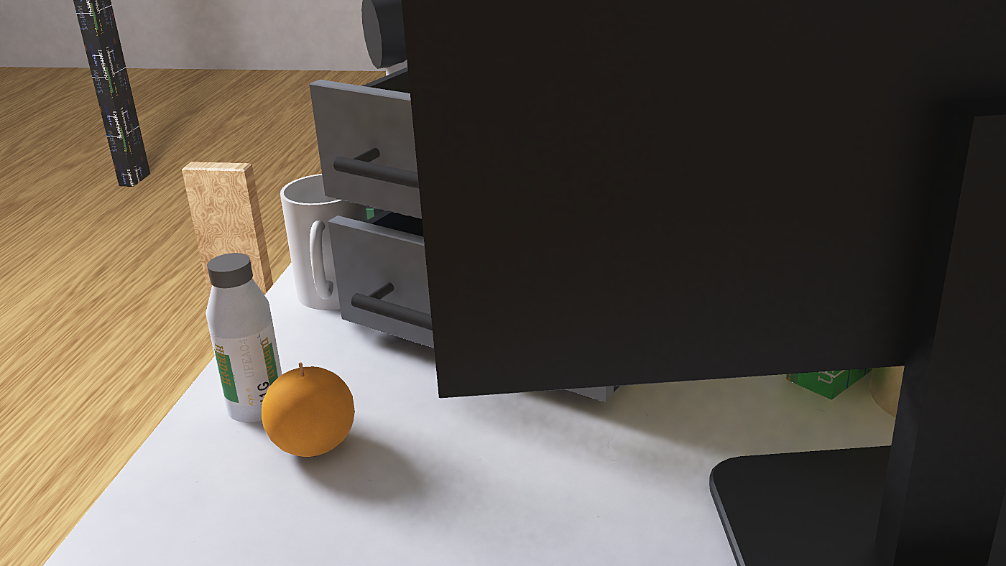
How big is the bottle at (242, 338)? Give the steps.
Actual size: about 12.9 cm
Endpoints: (226, 253), (259, 420)
Size in the image = sqrt((259 - 226)^2 + (420 - 253)^2) = 170 px
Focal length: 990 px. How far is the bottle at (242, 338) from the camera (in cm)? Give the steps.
Depth = focal length * actual size / size in the image = 990 * 12.9 / 170 = 75.1 cm
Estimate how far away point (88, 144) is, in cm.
367.4
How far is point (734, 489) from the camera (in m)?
0.633
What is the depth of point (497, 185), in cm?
47.0
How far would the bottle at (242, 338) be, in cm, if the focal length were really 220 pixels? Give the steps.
Depth = focal length * actual size / size in the image = 220 * 12.9 / 170 = 16.7 cm
